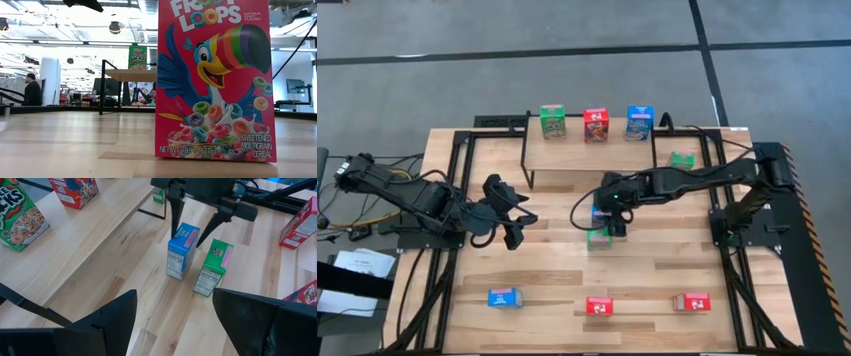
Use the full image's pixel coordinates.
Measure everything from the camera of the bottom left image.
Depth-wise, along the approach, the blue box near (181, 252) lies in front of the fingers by 20.6 centimetres.
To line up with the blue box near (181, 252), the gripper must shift right.
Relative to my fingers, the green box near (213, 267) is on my right.
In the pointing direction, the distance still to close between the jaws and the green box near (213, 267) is 17.8 centimetres.
